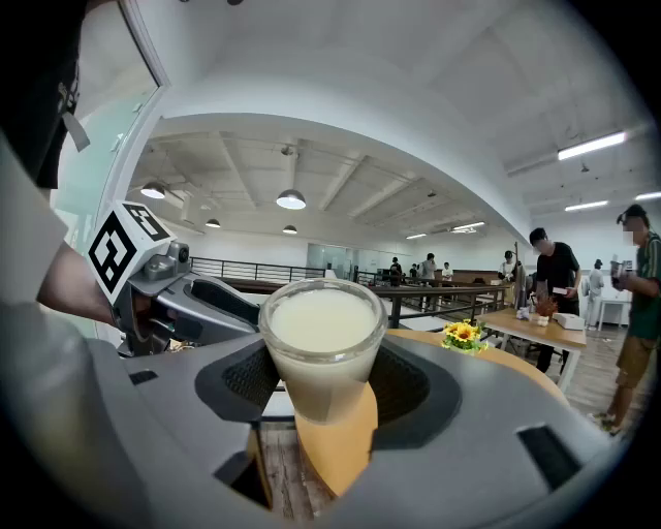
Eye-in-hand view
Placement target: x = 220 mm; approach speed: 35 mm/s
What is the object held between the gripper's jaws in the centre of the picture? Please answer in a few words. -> A glass of whitish liquid
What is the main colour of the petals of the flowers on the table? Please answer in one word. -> Yellow
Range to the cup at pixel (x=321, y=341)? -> 0.2 ft
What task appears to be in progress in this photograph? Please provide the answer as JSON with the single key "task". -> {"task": "holding or moving a filled drinking vessel with a gripper"}
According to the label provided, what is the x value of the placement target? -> The x value of the placement target is 220 mm.
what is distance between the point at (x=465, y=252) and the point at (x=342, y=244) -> 16.0 ft
